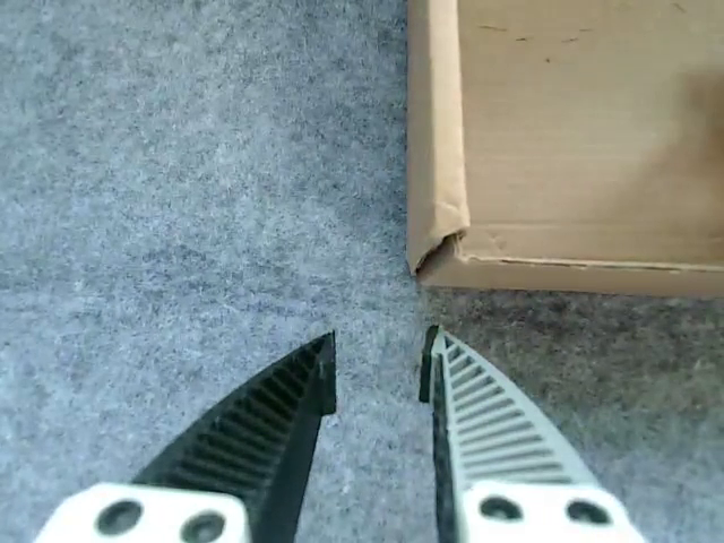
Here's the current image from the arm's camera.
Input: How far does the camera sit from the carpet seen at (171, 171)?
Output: around 16.3 centimetres
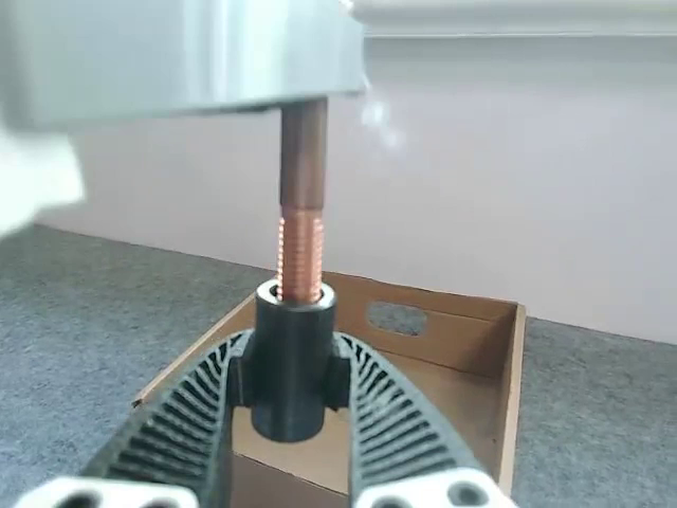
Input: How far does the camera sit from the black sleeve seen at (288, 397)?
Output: around 11.1 centimetres
